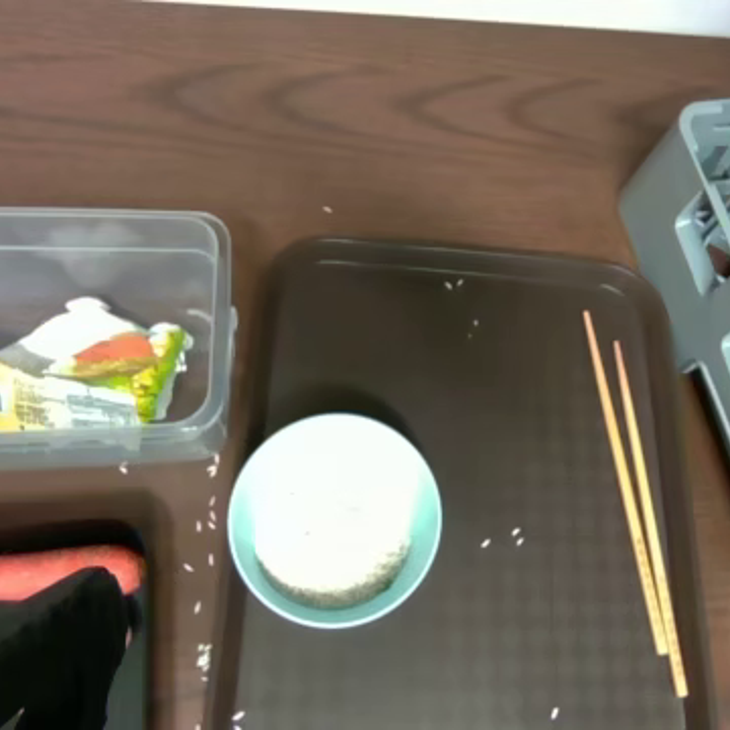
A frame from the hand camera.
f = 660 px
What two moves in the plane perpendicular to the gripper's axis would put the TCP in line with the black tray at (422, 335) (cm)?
Left 1.2cm and down 11.7cm
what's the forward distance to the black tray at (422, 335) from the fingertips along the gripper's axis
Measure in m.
0.363m
